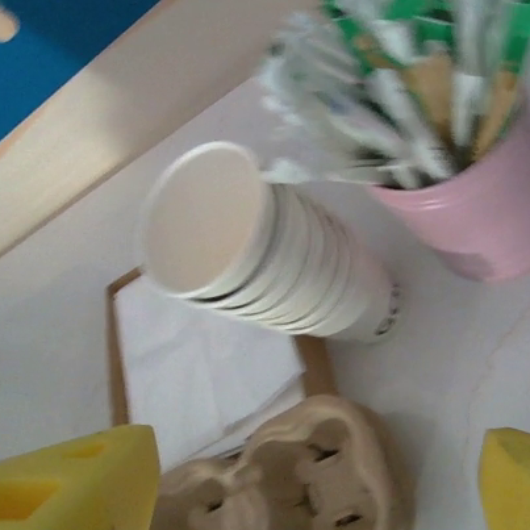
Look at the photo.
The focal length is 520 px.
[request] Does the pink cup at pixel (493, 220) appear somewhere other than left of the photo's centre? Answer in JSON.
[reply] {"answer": "yes"}
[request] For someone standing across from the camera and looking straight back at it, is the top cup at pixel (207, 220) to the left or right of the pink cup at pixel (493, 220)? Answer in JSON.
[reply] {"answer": "right"}
